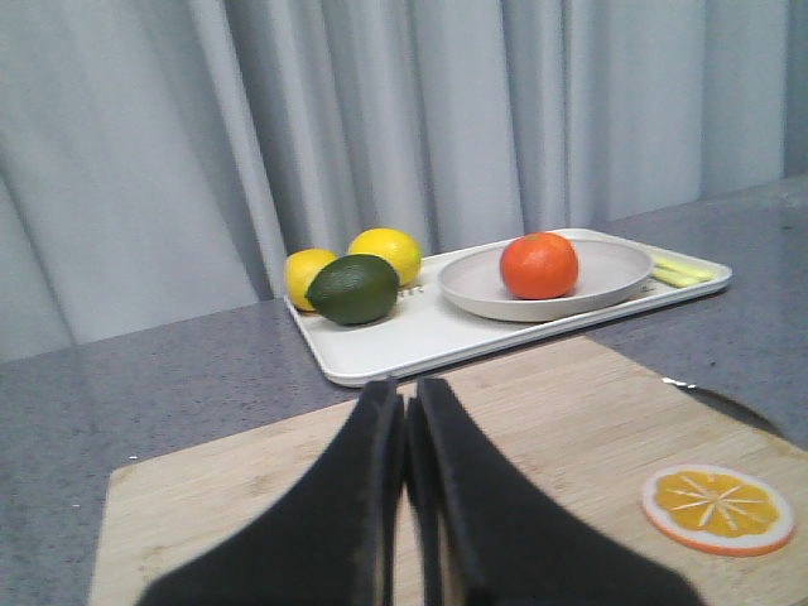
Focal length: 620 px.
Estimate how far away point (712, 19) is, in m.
0.806
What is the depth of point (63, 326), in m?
0.623
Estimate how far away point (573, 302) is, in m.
0.498
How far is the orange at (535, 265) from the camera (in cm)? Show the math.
Real size ≈ 6.7 cm
Edges: (500, 265), (577, 265)
Size in pixels = 577 − 500 = 77 px
Depth = focal length × real size ÷ size in pixels = 620 × 6.7 ÷ 77 = 53.9 cm
